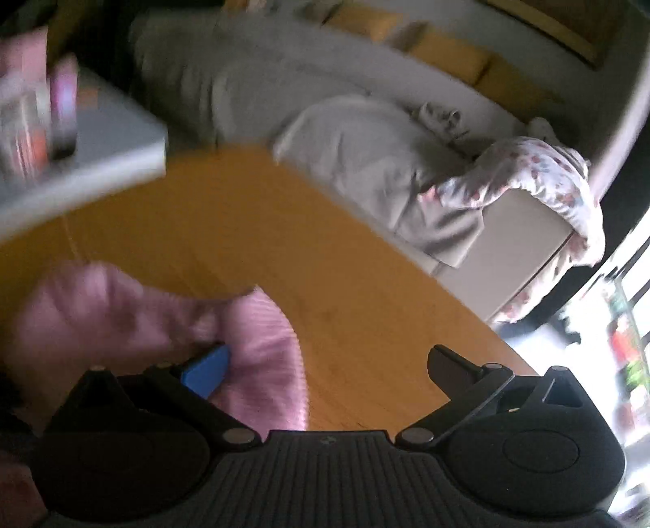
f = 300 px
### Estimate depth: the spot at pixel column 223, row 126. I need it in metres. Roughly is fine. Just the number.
1.07

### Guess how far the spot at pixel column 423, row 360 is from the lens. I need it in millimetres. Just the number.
231

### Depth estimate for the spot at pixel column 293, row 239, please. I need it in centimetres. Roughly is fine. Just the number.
28

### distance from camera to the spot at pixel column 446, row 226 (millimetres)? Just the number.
750

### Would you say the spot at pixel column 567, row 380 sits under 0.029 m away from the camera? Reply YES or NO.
NO

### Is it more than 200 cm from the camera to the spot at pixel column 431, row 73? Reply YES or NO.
NO

